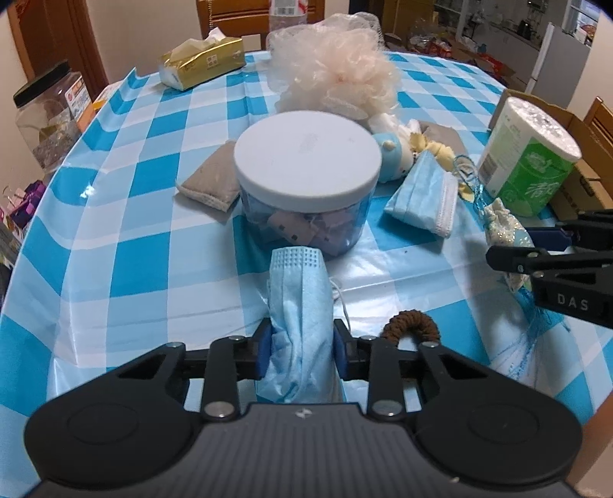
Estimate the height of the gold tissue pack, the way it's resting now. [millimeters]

64 mm

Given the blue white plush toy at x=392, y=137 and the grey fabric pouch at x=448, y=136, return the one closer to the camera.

the blue white plush toy

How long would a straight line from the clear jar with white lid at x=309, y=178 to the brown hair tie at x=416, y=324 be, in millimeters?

114 mm

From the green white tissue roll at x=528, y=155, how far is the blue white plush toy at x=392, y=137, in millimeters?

138 mm

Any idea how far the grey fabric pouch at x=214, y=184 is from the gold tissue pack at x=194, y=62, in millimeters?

295 mm

